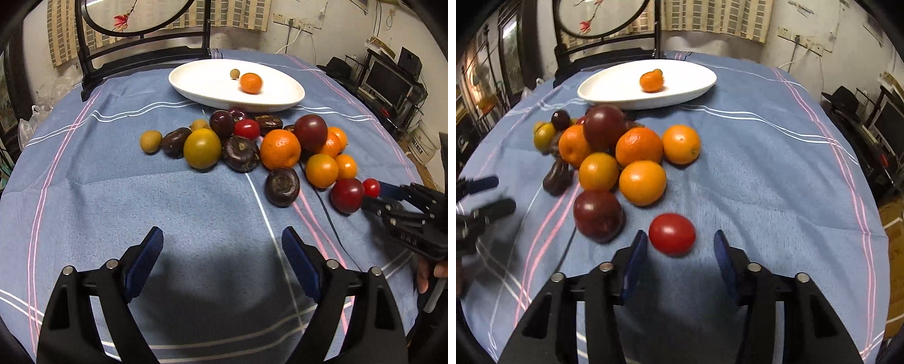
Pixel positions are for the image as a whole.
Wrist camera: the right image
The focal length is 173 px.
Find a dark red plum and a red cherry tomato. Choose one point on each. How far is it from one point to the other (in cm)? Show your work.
Dark red plum: pixel (598, 214), depth ≈ 10.1 cm
Red cherry tomato: pixel (672, 234), depth ≈ 10.3 cm
Gap across the image ≈ 4.9 cm
Depth gap = 10.3 − 10.1 = 0.2 cm
Distance = √(gap across the image² + depth gap²) = √(4.9² + 0.2²) = 4.9 cm
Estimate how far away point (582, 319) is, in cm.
8.1
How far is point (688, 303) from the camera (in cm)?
9.7
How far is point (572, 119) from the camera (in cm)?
19.2
